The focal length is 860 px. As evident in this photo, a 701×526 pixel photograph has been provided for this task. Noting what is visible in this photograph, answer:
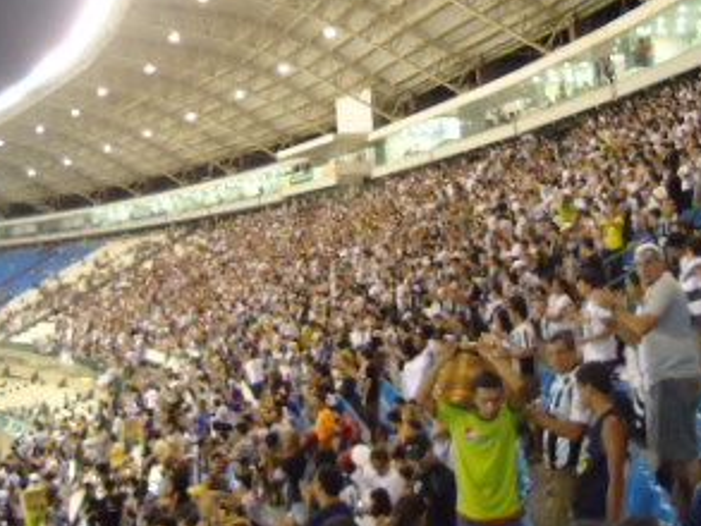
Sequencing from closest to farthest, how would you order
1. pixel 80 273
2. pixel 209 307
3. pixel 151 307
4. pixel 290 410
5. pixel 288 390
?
pixel 290 410
pixel 288 390
pixel 209 307
pixel 151 307
pixel 80 273

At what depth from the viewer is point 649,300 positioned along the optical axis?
488 cm

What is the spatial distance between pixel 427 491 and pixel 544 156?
1808 centimetres

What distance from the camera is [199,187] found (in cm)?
5090

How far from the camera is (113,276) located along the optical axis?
4569 cm

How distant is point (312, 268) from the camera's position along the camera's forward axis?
85.7 feet

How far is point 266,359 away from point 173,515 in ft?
30.4

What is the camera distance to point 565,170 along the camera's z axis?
712 inches

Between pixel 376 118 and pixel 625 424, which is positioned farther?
pixel 376 118

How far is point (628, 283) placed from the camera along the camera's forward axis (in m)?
7.95

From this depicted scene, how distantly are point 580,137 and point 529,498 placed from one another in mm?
17686

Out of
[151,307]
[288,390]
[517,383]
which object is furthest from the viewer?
[151,307]

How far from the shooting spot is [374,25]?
30910 mm

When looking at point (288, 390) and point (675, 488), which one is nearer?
point (675, 488)

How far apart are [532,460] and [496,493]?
280cm

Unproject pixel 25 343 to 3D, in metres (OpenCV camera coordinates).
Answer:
(-14.54, 3.43, 40.06)

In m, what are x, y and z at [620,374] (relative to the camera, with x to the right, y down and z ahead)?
(1.97, 0.79, 6.32)

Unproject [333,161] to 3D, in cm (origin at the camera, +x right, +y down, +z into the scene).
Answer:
(-78, -492, 4082)

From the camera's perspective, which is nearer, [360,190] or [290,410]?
[290,410]

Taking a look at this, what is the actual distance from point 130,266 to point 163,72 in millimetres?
12736

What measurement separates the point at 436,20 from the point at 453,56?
3240 millimetres

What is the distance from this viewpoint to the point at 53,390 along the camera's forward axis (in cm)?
3470

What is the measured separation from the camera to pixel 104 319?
37.7 metres
